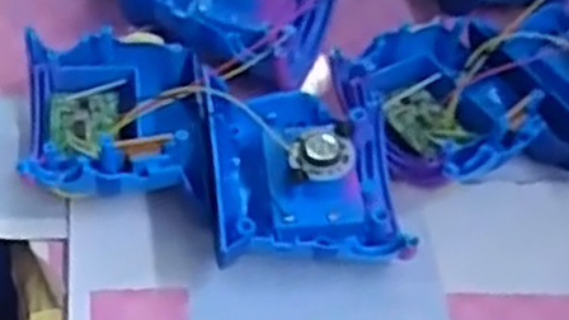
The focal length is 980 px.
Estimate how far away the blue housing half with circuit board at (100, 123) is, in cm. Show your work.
Opposite edges: (28, 110), (198, 110)
Real size ~ 7.5 cm
Apparent size = 198 - 28 = 170 px
Distance = focal length * real size / apparent size = 980 * 7.5 / 170 = 43.2 cm
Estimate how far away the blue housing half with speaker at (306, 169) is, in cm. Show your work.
Opposite edges: (205, 169), (388, 169)
Real size ~ 7.9 cm
Apparent size = 388 - 205 = 183 px
Distance = focal length * real size / apparent size = 980 * 7.9 / 183 = 42.3 cm
